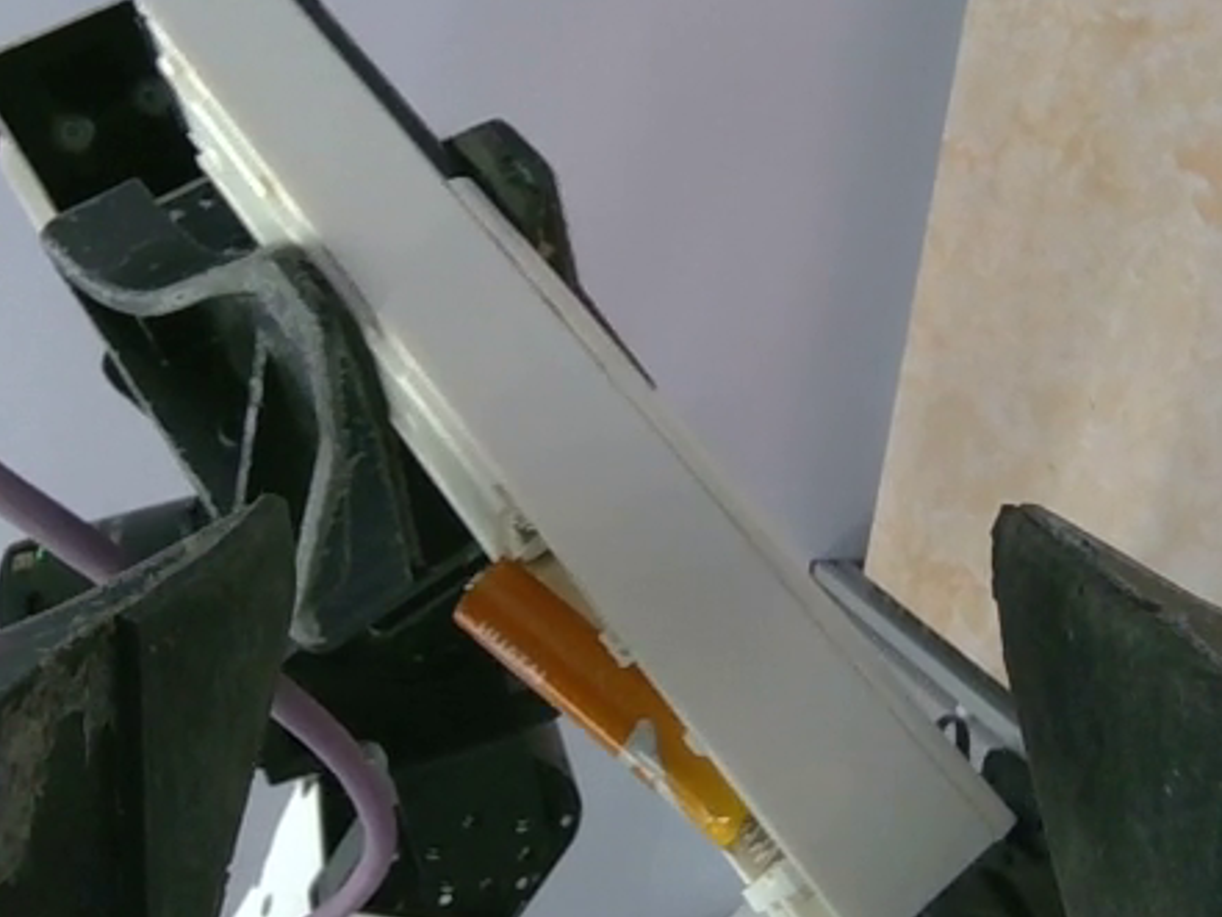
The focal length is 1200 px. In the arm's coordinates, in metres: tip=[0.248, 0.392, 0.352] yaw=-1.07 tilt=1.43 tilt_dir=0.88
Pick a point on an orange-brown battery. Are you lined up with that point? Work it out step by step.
Orange-brown battery: pixel (522, 621)
Going straight down, the gripper lands at: (642, 525)
Gap right in the picture ~ -0.002 m
Gap up in the picture ~ -0.012 m
Picture right, in the arm's axes = (cos(yaw), sin(yaw)) = (cos(-1.07), sin(-1.07)) = (0.480, -0.877)
Picture up, in the arm's axes = (-sin(yaw), cos(yaw)) = (0.877, 0.480)
Move = gap right * picture right + gap up * picture up = -0.002 * (0.480, -0.877) + (-0.012) * (0.877, 0.480) = (-0.011, -0.004) m
Target = tip + move = (0.248, 0.392) + (-0.011, -0.004) = (0.237, 0.388) m
Distance to move = sqrt((-0.011)**2 + (-0.004)**2) = 0.012 m
Lined up (within 0.02 m)? 0.012 < 0.02, so yes
